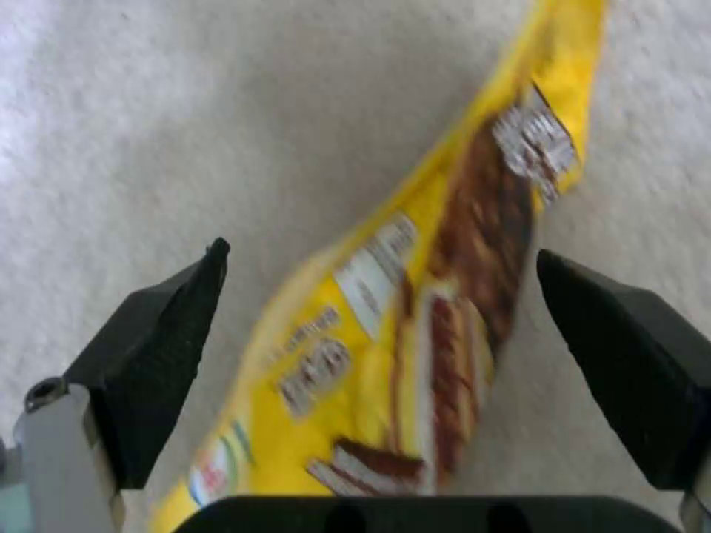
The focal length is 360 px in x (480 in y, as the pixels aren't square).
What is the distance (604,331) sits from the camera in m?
0.093

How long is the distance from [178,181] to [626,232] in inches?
7.63

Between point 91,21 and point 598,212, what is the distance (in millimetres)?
254

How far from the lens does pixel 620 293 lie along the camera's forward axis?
0.093 metres

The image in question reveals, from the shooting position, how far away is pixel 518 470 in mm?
135

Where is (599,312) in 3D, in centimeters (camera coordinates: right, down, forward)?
(6.4, 0.9, 9.5)

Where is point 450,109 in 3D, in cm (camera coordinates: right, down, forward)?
(4.3, -5.4, 16.5)

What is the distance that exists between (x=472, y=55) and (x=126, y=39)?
173mm

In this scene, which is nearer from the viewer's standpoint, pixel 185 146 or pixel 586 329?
pixel 586 329

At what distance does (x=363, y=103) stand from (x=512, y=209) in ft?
0.247

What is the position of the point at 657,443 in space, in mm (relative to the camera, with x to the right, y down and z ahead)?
(65, 29, 77)

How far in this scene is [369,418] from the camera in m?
0.123

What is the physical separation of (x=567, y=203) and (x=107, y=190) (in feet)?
0.671

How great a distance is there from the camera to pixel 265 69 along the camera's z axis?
17.3 cm

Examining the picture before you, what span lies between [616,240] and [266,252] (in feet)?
0.478

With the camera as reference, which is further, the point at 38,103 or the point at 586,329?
the point at 38,103

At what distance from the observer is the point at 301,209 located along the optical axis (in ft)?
0.516

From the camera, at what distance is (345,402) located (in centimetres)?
12.5

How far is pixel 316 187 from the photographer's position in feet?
0.522

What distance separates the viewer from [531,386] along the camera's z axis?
0.463ft
